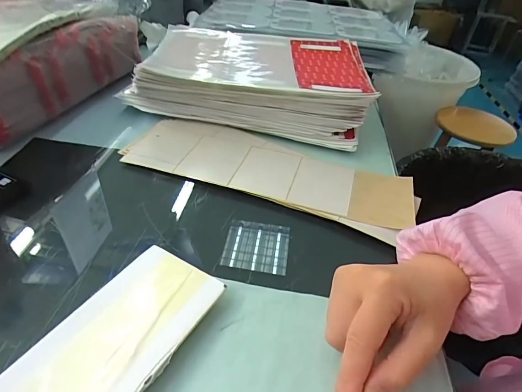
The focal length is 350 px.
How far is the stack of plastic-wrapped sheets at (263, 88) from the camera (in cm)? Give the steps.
Opposite edges: (146, 58), (373, 102)
Real size ≈ 35.6 cm
Size in pixels = sqrt((373 - 146)^2 + (102 - 58)^2) = 231 px
Distance = focal length * real size / size in pixels = 350 * 35.6 / 231 = 53.9 cm
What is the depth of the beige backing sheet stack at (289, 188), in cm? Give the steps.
Opposite edges: (144, 133), (415, 217)
Real size ≈ 33.6 cm
Size in pixels = sqrt((415 - 144)^2 + (217 - 133)^2) = 284 px
Distance = focal length * real size / size in pixels = 350 * 33.6 / 284 = 41.4 cm
